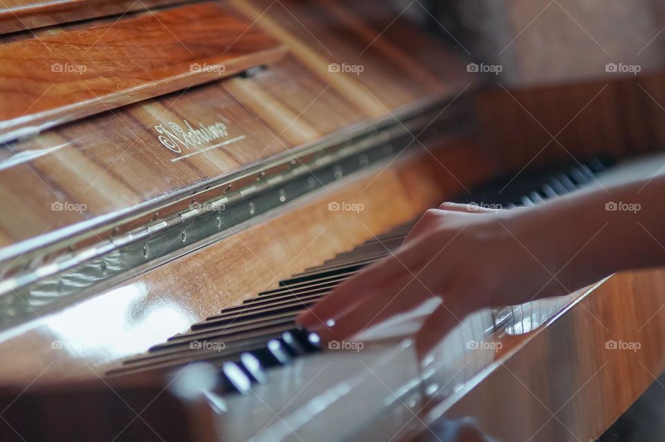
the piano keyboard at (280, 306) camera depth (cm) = 123.6
